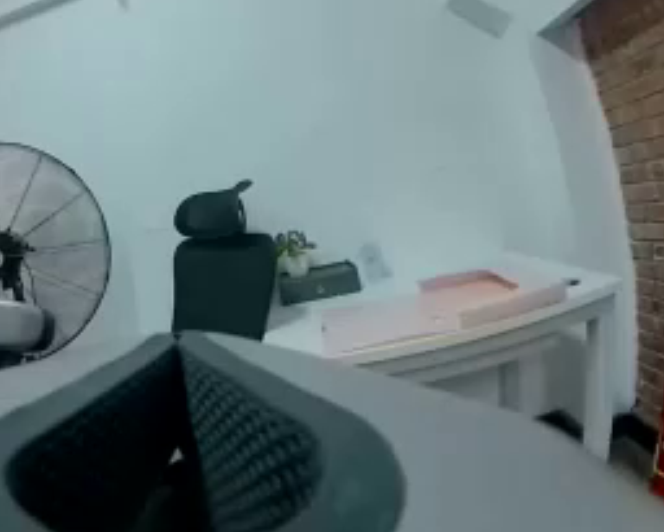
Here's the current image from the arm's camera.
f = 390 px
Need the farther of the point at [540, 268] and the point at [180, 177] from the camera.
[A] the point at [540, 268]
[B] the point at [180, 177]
[B] the point at [180, 177]
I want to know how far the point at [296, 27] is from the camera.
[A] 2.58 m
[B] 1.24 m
[B] 1.24 m
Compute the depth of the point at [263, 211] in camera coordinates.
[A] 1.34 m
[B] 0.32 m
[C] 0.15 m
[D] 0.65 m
[A] 1.34 m
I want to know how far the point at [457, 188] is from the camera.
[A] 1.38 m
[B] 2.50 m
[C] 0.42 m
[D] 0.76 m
[A] 1.38 m
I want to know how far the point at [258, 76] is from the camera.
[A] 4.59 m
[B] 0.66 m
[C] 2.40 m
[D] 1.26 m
[D] 1.26 m
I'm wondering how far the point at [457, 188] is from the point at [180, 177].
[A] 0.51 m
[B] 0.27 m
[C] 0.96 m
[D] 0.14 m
[C] 0.96 m
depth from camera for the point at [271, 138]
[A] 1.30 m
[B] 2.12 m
[A] 1.30 m
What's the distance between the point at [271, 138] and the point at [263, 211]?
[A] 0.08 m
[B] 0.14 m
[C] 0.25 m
[C] 0.25 m
